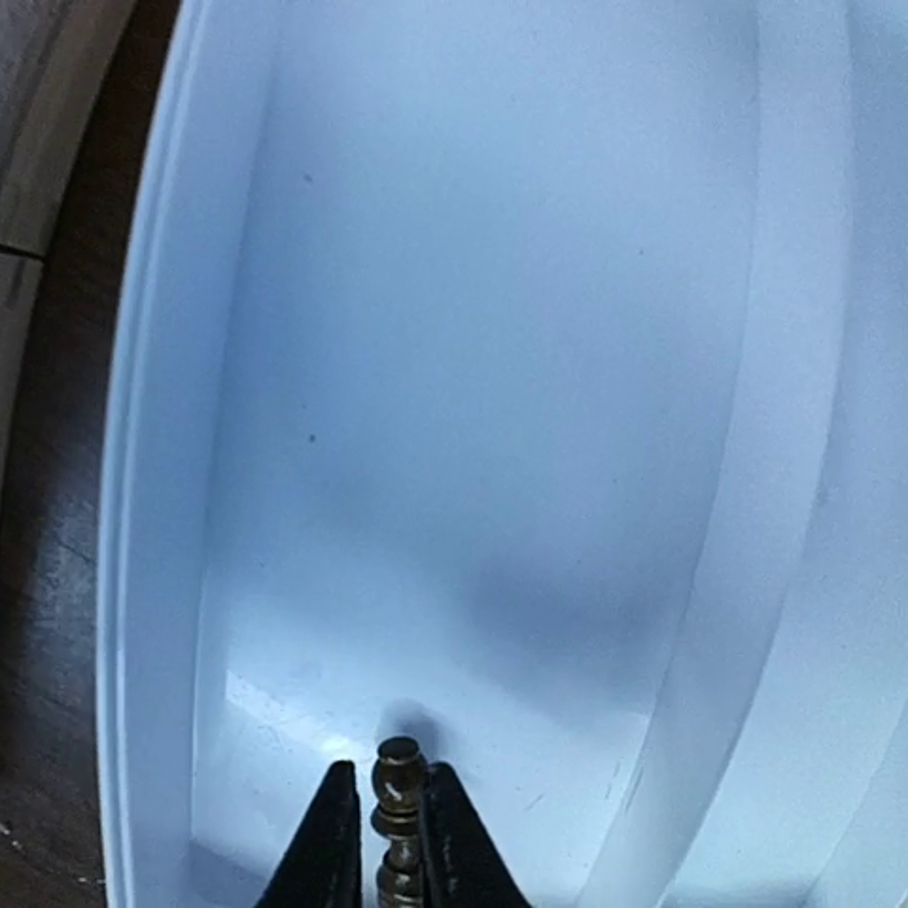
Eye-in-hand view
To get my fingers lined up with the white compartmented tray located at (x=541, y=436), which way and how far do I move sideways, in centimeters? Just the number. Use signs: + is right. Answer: +2.8
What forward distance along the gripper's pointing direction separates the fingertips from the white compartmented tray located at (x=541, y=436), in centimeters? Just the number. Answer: 4.5
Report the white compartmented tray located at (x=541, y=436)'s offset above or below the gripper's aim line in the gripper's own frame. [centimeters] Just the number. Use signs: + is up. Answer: +4.2
